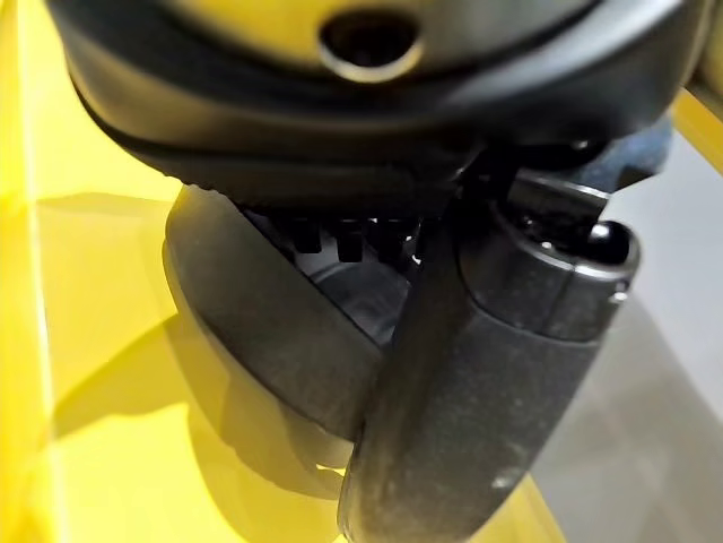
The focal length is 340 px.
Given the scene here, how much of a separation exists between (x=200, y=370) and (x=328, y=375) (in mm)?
40

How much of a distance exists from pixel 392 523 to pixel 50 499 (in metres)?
0.074

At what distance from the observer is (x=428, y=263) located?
0.068 metres

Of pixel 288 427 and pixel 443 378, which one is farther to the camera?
pixel 288 427

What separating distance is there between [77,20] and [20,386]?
81 mm

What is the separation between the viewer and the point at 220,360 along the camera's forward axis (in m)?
0.106

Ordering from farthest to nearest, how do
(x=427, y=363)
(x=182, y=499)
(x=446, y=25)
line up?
(x=182, y=499) > (x=427, y=363) > (x=446, y=25)

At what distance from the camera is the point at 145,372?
0.093 meters

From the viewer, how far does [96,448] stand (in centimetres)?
8.0

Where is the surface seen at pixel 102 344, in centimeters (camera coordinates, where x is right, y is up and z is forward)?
(-7.2, -1.5, 9.0)

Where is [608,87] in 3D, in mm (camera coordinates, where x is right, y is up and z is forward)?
(32, 27, 46)

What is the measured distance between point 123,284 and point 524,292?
0.349 feet

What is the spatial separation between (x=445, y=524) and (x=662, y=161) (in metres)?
0.080

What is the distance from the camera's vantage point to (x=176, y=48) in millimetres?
43

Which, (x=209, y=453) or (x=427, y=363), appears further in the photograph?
(x=209, y=453)

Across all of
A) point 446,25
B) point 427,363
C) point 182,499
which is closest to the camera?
point 446,25

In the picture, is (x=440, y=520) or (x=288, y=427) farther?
(x=288, y=427)

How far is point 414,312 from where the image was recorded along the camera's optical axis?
0.069 m

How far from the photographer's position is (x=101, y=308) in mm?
93

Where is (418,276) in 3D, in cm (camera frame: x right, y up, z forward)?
(0.9, 0.2, 7.2)

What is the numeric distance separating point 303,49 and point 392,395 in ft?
0.197

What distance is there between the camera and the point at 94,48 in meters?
0.042

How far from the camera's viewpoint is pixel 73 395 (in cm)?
8.2
